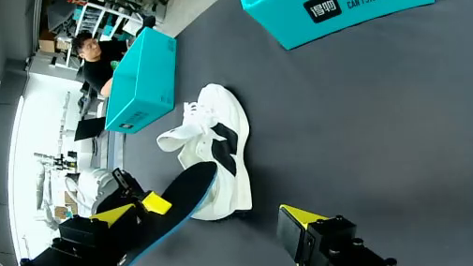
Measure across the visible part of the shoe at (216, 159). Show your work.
True span: about 25.3 cm
Edges: (188, 102), (242, 212)
Span in the image = sqrt((242 - 188)^2 + (212 - 102)^2) = 123 px
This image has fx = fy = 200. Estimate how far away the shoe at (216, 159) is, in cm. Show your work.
Distance from the camera = focal length * true span / span in the image = 200 * 25.3 / 123 = 41.1 cm
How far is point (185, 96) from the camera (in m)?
0.582
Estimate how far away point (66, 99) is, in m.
3.353
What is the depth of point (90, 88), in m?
3.191
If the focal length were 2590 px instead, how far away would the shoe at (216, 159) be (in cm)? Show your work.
Distance from the camera = focal length * true span / span in the image = 2590 * 25.3 / 123 = 532.7 cm
